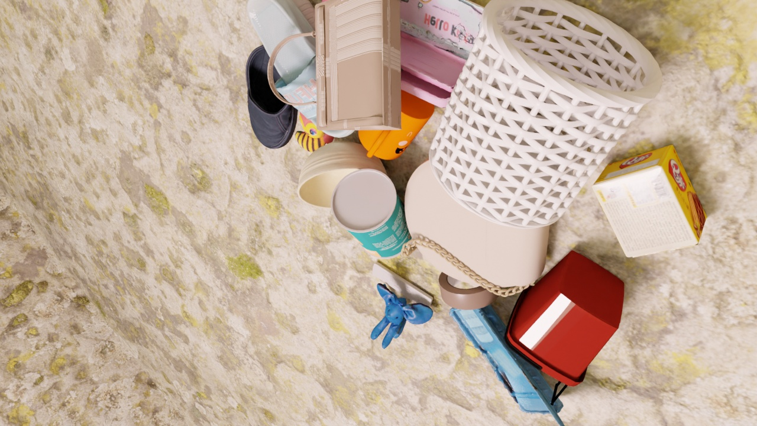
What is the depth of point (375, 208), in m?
0.81
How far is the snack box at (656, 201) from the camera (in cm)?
64.1
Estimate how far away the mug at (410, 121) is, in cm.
78.3
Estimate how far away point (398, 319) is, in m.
0.99
